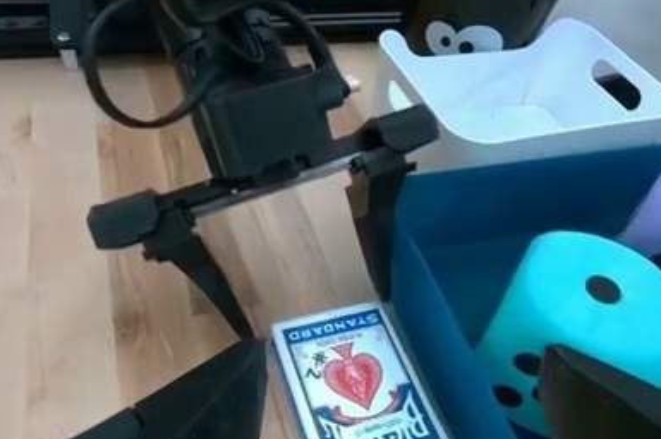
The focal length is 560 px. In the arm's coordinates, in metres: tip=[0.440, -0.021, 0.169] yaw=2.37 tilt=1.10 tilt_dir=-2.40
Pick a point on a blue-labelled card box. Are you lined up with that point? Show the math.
Blue-labelled card box: pixel (359, 398)
Where the gripper would land if lowered vertically: below the image
Gap right in the image ≈ 0.012 m
Gap up in the image ≈ 0.083 m
Image right, in the arm's axes = (cos(yaw), sin(yaw)) = (cos(2.37), sin(2.37)) = (-0.717, 0.697)
Image up, in the arm's axes = (-sin(yaw), cos(yaw)) = (-0.697, -0.717)
Move = gap right * image right + gap up * image up = 0.012 * (-0.717, 0.697) + 0.083 * (-0.697, -0.717) = (-0.066, -0.051) m
New position = tip + move = (0.440, -0.021) + (-0.066, -0.051) = (0.374, -0.072) m
Length of the move = sqrt((-0.066)^2 + (-0.051)^2) = 0.083 m
Lined up (within 0.02 m)? 0.083 >= 0.02, so no
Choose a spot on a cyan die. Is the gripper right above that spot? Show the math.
Cyan die: pixel (584, 328)
Where the gripper would land if lowered vertically: below the image
Gap right in the image ≈ 0.104 m
Gap up in the image ≈ 0.089 m
Image right, in the arm's axes = (cos(yaw), sin(yaw)) = (cos(2.37), sin(2.37)) = (-0.717, 0.697)
Image up, in the arm's axes = (-sin(yaw), cos(yaw)) = (-0.697, -0.717)
Move = gap right * image right + gap up * image up = 0.104 * (-0.717, 0.697) + 0.089 * (-0.697, -0.717) = (-0.137, 0.009) m
New position = tip + move = (0.440, -0.021) + (-0.137, 0.009) = (0.303, -0.012) m
Length of the move = sqrt((-0.137)^2 + 0.009^2) = 0.137 m
Lined up (within 0.02 m)? 0.137 >= 0.02, so no
